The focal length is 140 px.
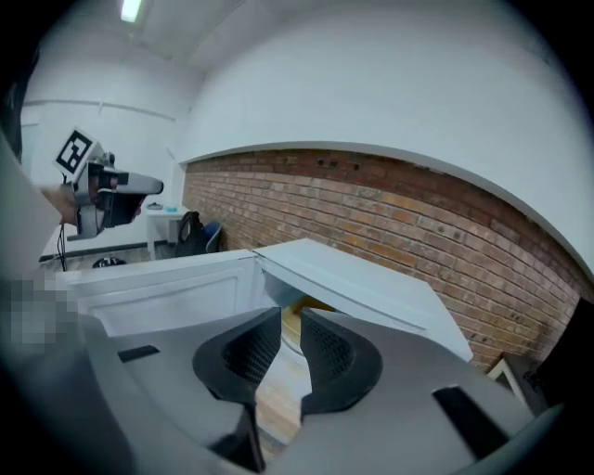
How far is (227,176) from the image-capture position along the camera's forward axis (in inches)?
46.66

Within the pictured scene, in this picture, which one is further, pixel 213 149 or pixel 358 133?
pixel 213 149

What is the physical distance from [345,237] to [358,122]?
1.789ft

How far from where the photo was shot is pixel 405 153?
0.431 m

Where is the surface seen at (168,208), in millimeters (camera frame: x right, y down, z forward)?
(-1659, -385, 1443)

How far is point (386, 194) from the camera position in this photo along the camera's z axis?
57.9 centimetres

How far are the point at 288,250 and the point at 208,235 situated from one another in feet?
3.613

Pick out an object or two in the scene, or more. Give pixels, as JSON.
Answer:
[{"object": "container", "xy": [313, 302]}]

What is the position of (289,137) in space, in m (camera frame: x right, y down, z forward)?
(-0.034, -0.538, 0.661)

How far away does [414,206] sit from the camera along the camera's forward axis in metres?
0.520

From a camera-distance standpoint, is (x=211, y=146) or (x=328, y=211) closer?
(x=328, y=211)

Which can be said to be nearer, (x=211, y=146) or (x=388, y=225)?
(x=388, y=225)

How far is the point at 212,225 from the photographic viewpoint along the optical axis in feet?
4.076

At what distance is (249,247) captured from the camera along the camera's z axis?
1.080 m

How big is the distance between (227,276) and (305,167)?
0.748 meters

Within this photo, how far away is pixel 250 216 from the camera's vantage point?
1.050 meters

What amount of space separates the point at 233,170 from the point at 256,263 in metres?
1.167

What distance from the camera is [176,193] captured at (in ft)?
5.855
